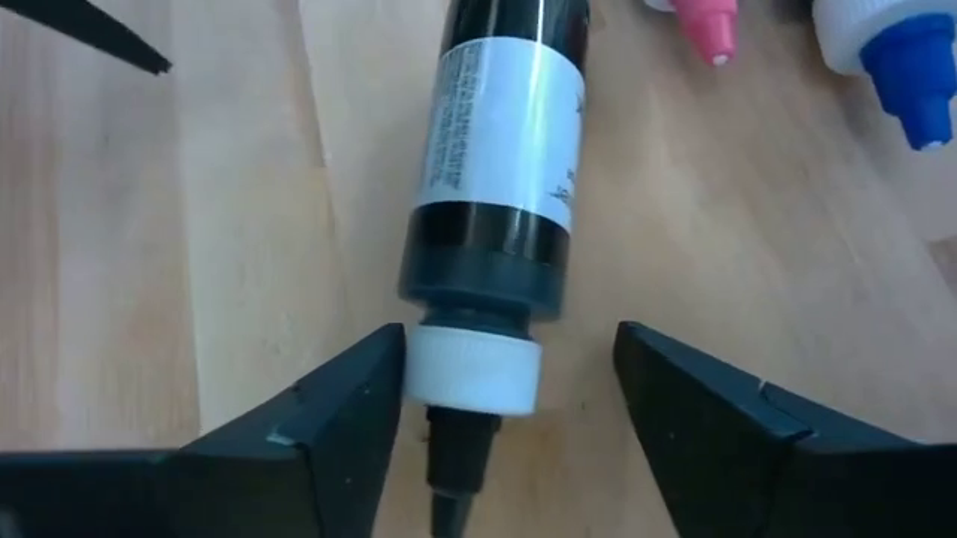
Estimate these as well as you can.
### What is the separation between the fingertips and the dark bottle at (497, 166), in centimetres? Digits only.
4.3

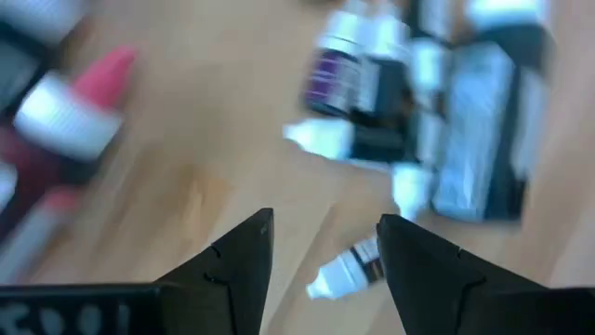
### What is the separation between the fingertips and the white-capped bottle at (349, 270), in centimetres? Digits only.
3.6

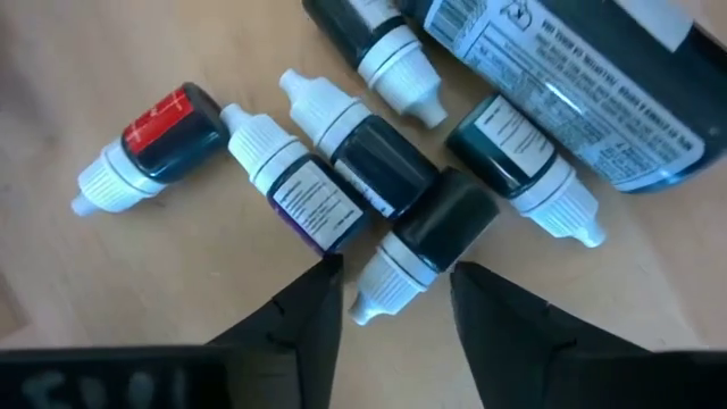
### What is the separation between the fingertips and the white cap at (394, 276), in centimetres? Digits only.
1.5

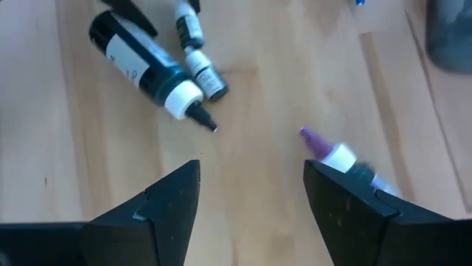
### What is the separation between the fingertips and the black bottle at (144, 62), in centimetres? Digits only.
12.0

